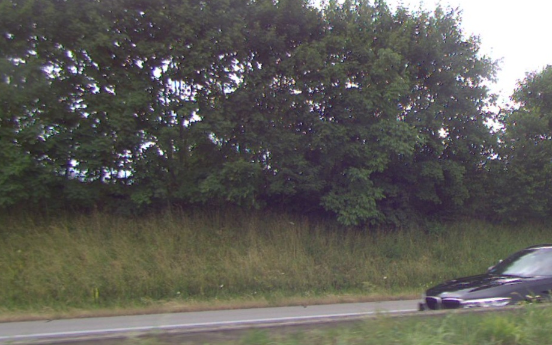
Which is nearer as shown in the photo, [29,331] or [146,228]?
[29,331]

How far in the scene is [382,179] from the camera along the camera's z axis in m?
24.8

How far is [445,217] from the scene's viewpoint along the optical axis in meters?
27.8

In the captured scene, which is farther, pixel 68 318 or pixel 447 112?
pixel 447 112

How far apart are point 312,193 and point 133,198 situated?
727cm

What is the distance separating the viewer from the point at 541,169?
27432 mm

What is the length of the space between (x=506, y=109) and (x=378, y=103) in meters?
9.79

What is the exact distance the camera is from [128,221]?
21693 mm

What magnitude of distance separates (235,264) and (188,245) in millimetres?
1802

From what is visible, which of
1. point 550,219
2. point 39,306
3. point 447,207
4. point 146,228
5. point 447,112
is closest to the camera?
point 39,306

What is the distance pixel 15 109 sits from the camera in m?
19.5

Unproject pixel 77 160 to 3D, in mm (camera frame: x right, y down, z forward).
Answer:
(-6824, -342, 21960)

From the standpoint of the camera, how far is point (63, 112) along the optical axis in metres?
21.2

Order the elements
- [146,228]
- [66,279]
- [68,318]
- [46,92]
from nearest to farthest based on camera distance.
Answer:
1. [68,318]
2. [66,279]
3. [46,92]
4. [146,228]

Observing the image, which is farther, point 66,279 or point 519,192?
point 519,192

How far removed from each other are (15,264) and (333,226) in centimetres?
1142

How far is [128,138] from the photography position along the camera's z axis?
20772 mm

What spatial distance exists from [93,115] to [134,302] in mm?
9360

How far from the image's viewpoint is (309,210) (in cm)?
2575

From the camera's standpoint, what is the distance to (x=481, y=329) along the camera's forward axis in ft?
12.1

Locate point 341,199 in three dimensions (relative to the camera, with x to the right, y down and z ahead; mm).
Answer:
(2652, 1040, 23641)

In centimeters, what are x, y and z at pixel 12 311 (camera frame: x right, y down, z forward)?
(-571, 297, 1370)

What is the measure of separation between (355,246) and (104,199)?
9469 millimetres
